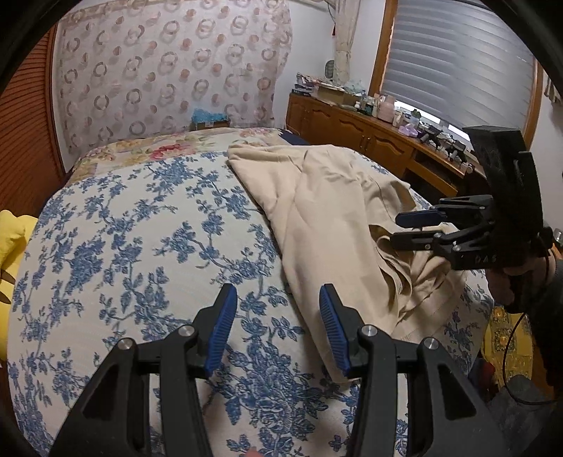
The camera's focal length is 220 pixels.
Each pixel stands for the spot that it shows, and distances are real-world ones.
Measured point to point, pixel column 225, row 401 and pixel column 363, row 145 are 1.680 m apart.
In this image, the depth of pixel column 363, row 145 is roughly 1.442 m.
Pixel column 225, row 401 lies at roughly 0.104 m from the camera.
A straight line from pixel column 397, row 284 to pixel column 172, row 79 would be 2.134 m long.
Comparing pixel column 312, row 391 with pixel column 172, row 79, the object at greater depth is pixel column 172, row 79.
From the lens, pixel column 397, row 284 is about 0.162 m away.
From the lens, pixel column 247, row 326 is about 0.148 m away.
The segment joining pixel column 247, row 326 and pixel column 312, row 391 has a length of 0.068 m.
